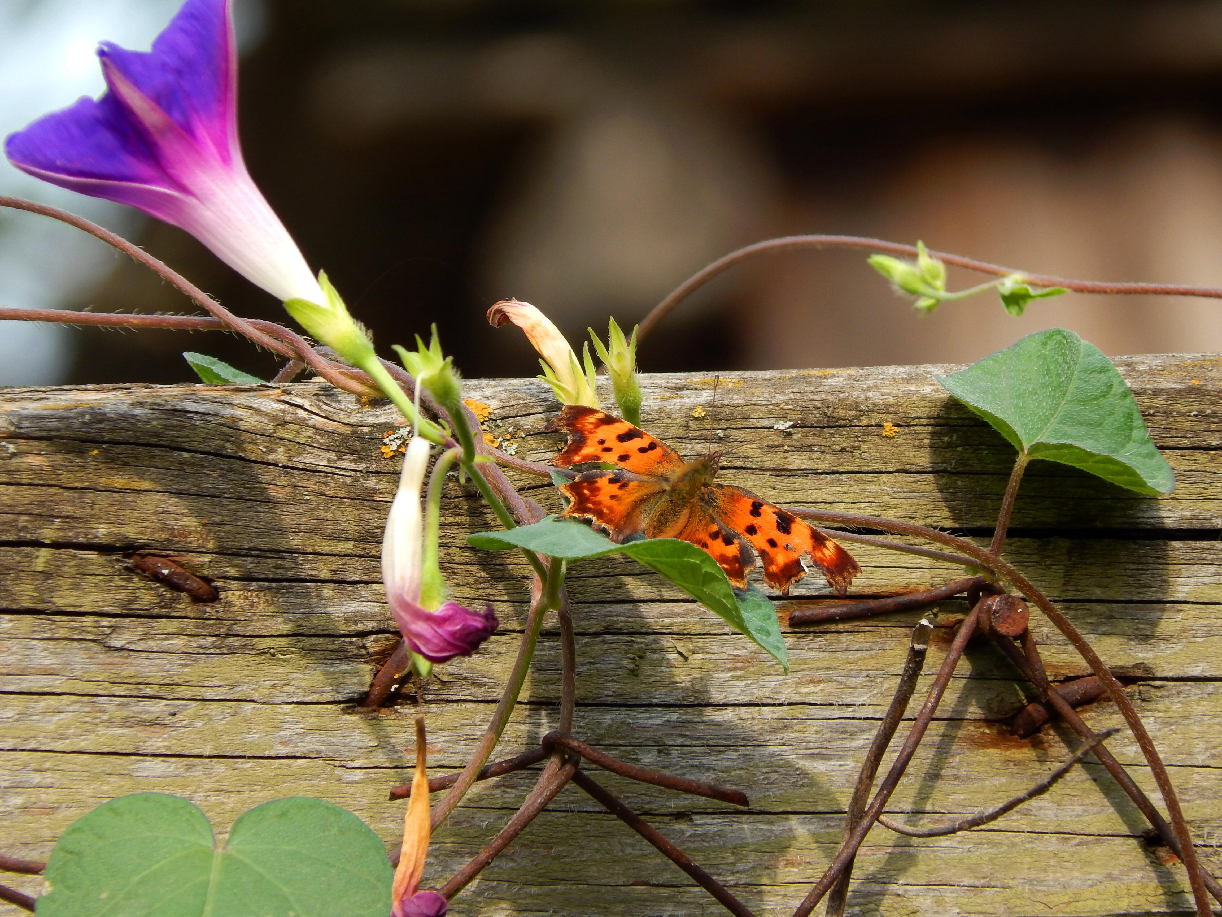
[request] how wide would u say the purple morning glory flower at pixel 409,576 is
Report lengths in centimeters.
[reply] Just about 1.2 centimeters.
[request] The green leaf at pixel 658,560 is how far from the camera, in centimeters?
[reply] Roughly 12.4 centimeters from the viewpoint.
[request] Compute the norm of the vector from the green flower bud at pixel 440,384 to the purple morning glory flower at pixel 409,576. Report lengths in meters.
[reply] Straight line: 0.023 meters.
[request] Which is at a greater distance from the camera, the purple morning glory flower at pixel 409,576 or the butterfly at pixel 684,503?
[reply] I think the butterfly.
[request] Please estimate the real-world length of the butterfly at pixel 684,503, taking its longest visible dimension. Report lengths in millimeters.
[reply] Best guess, 51 millimeters.
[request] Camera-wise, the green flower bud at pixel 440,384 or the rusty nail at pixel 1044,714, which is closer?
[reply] the green flower bud
